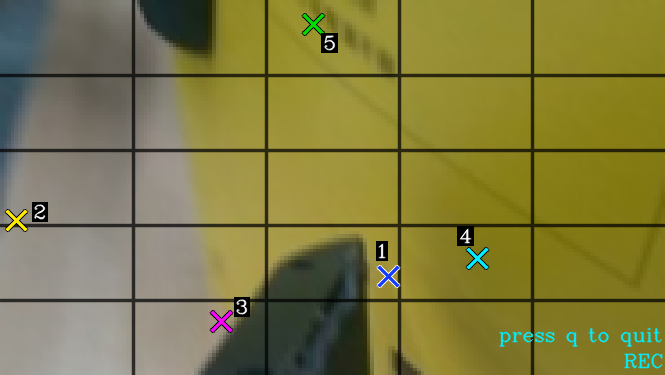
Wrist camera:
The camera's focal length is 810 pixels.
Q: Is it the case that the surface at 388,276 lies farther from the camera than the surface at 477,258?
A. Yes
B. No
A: A
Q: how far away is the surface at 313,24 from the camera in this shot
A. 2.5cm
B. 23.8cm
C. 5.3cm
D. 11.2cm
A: D
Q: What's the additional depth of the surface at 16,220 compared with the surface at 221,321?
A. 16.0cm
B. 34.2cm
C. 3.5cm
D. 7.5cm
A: C
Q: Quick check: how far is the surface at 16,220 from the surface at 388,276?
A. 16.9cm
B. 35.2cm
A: A
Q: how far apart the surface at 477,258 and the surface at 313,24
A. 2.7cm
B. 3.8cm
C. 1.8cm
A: B
